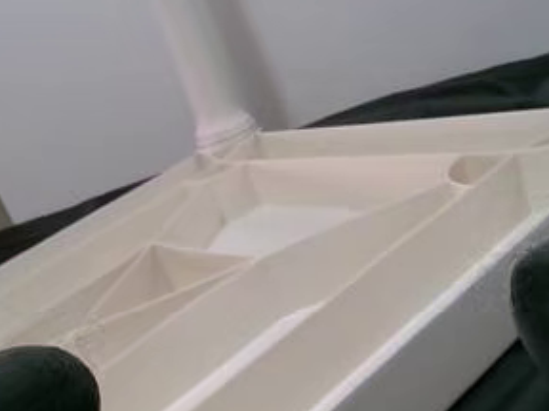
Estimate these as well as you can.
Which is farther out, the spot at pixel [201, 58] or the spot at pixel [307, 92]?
spot at pixel [307, 92]
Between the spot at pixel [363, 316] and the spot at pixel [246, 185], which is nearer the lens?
spot at pixel [363, 316]
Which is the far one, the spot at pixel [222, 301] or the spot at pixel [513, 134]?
spot at pixel [513, 134]
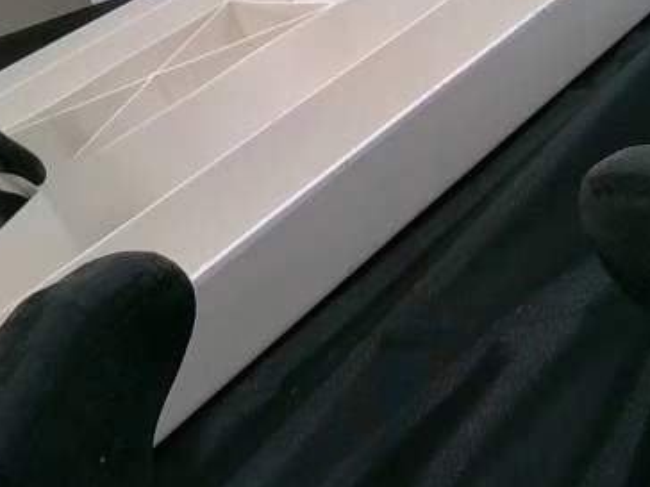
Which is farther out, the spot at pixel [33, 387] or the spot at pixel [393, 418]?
spot at pixel [393, 418]
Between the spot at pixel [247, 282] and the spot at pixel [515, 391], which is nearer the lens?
spot at pixel [515, 391]
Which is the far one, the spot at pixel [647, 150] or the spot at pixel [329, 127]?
spot at pixel [329, 127]
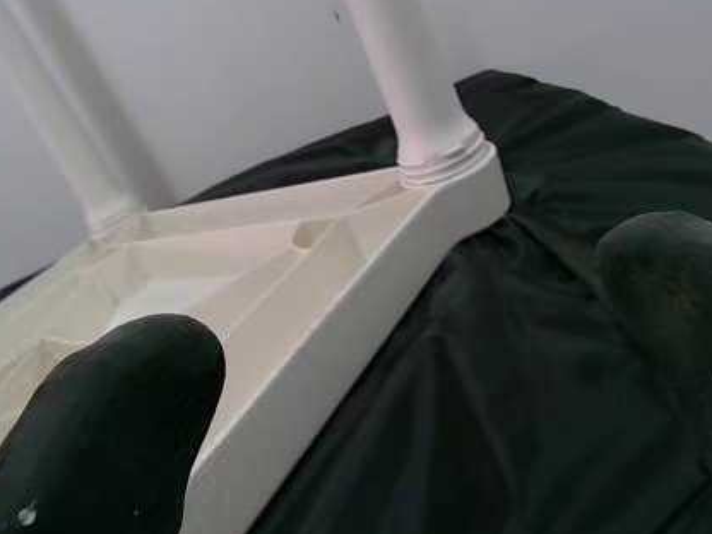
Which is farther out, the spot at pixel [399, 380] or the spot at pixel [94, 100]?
spot at pixel [94, 100]
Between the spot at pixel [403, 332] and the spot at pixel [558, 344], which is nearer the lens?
spot at pixel [558, 344]
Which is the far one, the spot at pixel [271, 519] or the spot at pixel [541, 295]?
spot at pixel [541, 295]
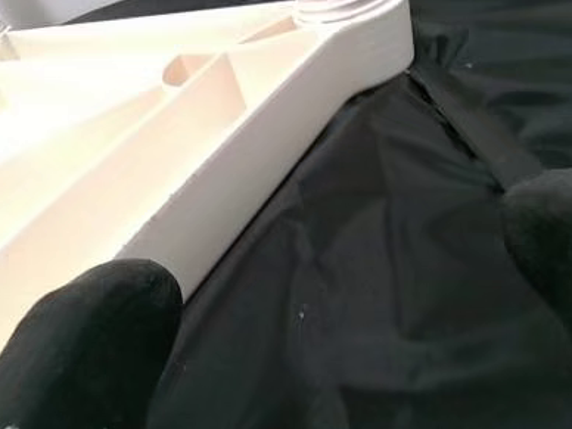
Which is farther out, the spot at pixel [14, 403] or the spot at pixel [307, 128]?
spot at pixel [307, 128]
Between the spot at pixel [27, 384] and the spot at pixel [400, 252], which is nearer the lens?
spot at pixel [27, 384]
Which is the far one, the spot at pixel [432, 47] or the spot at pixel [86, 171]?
spot at pixel [432, 47]
